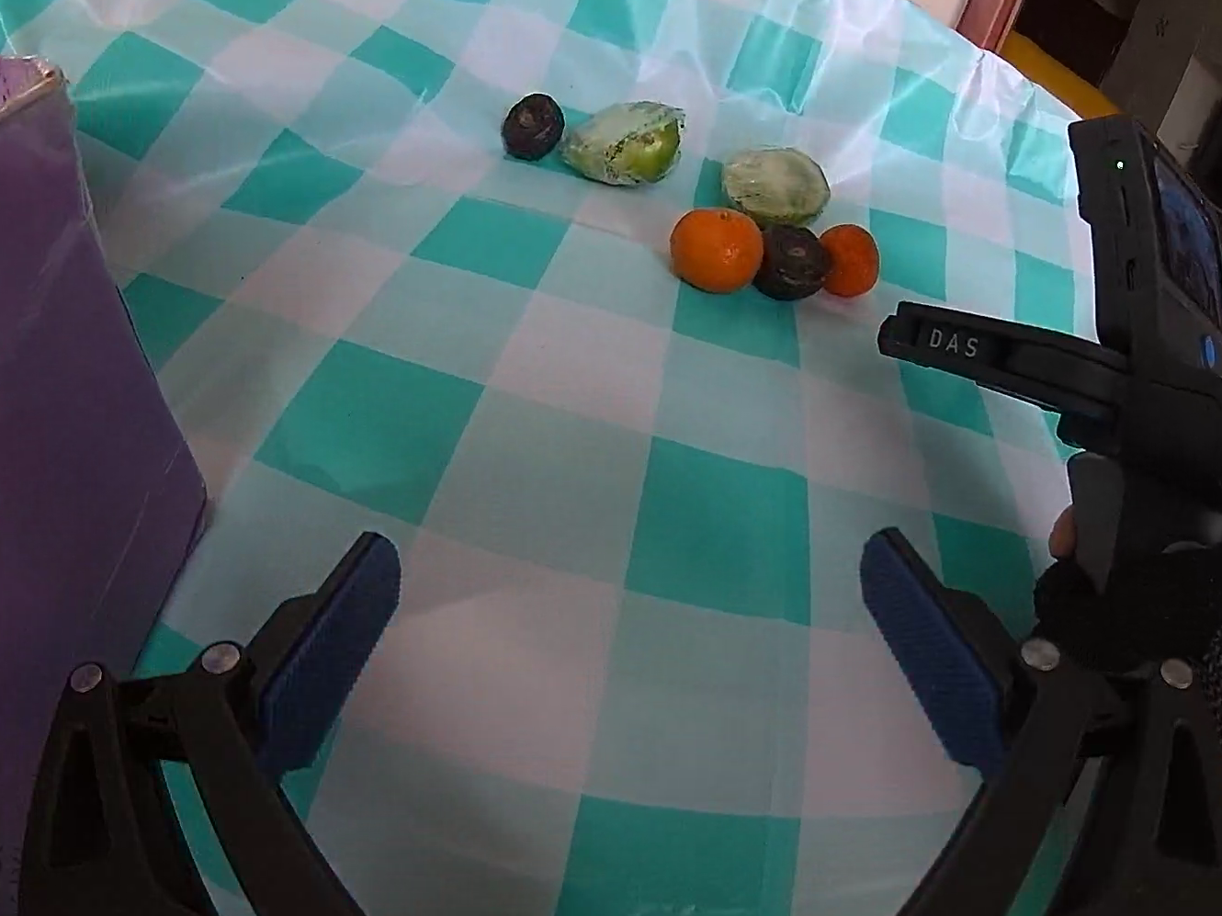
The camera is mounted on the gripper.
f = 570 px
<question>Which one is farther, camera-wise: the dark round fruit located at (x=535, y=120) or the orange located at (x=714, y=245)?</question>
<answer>The farther one is the dark round fruit.</answer>
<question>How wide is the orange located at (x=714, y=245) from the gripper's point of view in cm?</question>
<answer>Around 4.1cm, I'd say.</answer>
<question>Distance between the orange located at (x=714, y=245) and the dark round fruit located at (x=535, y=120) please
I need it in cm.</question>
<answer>roughly 14.1cm</answer>
